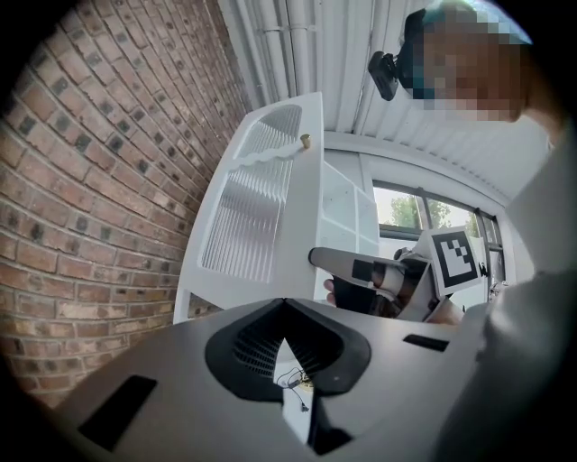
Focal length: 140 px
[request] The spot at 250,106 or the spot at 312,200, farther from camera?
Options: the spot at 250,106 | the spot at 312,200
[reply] the spot at 250,106
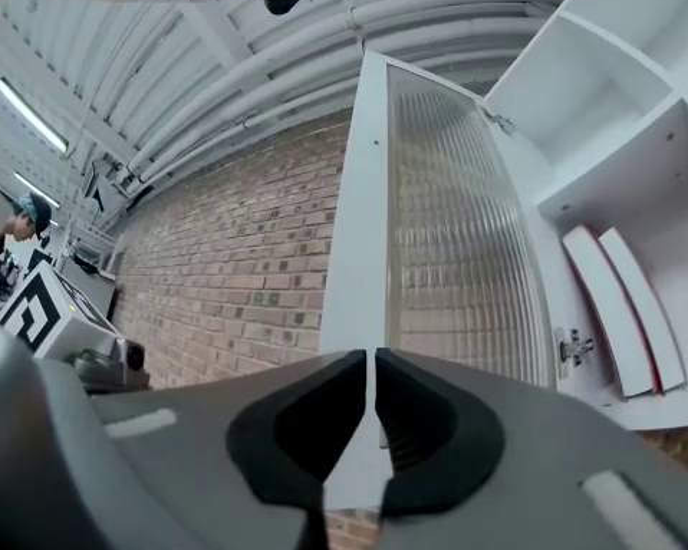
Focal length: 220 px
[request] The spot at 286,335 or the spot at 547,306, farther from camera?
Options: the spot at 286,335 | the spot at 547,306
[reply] the spot at 286,335
